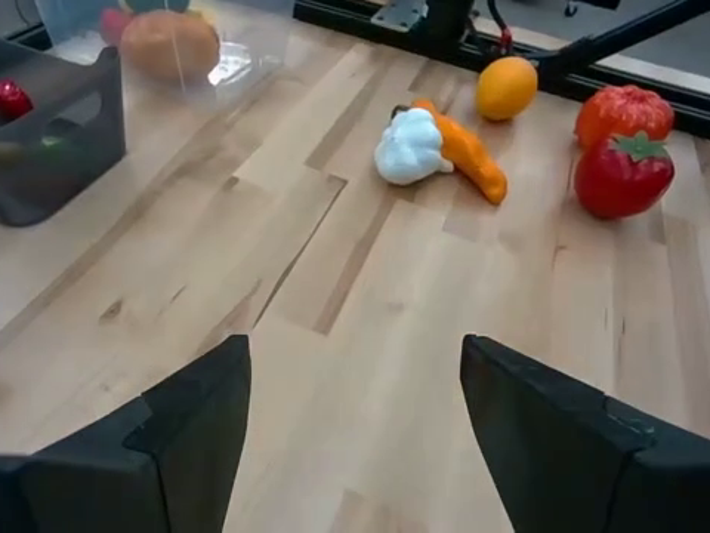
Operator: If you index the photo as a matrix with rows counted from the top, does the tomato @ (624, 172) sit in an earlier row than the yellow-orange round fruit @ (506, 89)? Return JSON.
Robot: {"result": "no"}
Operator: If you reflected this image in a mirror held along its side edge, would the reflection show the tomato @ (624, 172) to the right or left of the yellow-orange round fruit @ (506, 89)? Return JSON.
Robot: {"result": "left"}
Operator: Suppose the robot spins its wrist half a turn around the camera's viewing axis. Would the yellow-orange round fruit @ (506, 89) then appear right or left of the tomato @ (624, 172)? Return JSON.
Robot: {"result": "right"}
